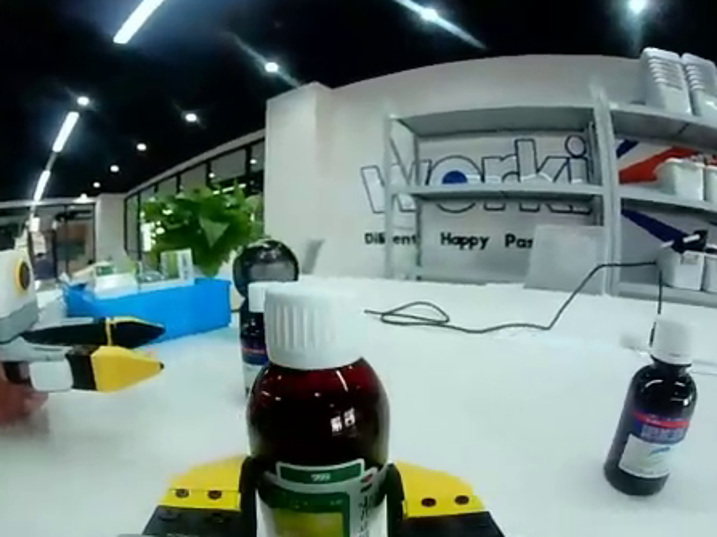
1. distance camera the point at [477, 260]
It's 2.59 m away.
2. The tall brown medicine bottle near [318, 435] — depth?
Around 0.08 m.
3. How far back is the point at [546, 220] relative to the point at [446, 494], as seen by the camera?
I'd say 2.20 m.
